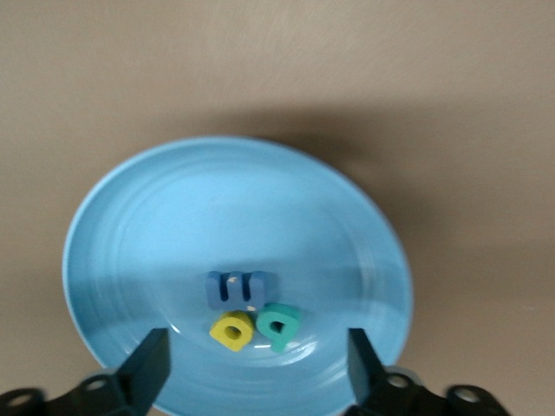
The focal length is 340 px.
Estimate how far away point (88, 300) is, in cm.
20.3
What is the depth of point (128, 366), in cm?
11.8
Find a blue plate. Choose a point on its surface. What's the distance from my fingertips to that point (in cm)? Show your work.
Where the fingertips would meet: pixel (259, 338), depth ≈ 16.4 cm
Blue plate: pixel (218, 199), depth ≈ 19.0 cm
Ahead = object depth - fingertip depth = 19.0 - 16.4 = 2.6 cm
Right of the fingertips ≈ -2.5 cm
Down from the fingertips ≈ -6.9 cm
Total distance = √(ahead² + right² + down²) = √(2.6² + (-2.5)² + (-6.9)²) = 7.8 cm
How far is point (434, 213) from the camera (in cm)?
19.1
